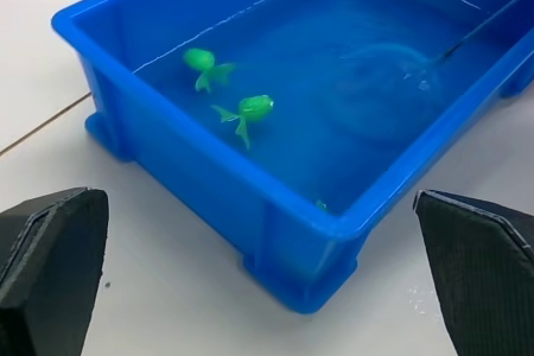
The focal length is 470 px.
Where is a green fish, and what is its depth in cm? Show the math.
Pixel: (201, 61)
Edge pixels: (186, 63), (227, 82)
Size in the image = sqrt((227 - 186)^2 + (82 - 63)^2) = 45 px
Actual size ≈ 2.9 cm
Depth = focal length * actual size / size in the image = 470 * 2.9 / 45 = 30.3 cm
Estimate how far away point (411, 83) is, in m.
0.306
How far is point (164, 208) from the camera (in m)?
0.261
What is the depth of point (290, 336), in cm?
22.2
